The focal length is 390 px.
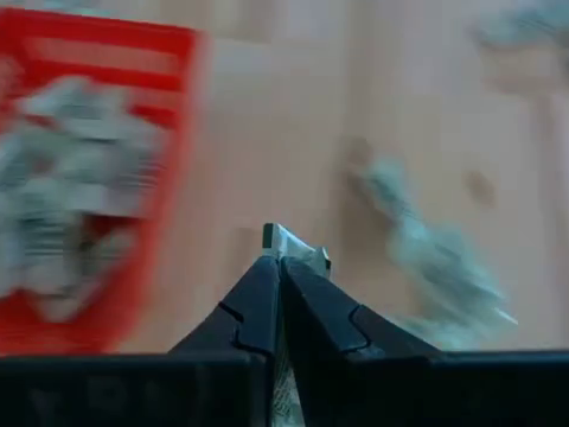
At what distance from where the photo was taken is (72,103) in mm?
195

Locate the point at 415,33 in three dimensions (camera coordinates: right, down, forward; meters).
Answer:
(0.086, -0.119, 0.263)

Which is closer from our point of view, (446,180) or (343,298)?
(343,298)

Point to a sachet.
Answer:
(295, 247)

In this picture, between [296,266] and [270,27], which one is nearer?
[296,266]

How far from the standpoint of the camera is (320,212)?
8.25 inches

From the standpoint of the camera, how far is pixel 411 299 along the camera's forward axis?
7.65 inches

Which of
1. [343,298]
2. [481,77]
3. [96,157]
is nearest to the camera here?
[343,298]

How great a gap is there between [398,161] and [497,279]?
0.078 meters

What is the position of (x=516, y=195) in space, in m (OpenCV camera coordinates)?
(0.125, -0.010, 0.221)

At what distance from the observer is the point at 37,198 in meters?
0.188

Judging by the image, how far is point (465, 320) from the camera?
0.183 m

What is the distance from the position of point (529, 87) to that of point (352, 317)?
24.6 cm

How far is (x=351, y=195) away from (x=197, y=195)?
0.084m

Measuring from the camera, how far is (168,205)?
0.674 feet

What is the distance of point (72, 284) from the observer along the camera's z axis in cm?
16.9

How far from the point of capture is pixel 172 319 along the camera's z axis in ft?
0.600

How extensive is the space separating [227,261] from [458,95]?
17.3 cm
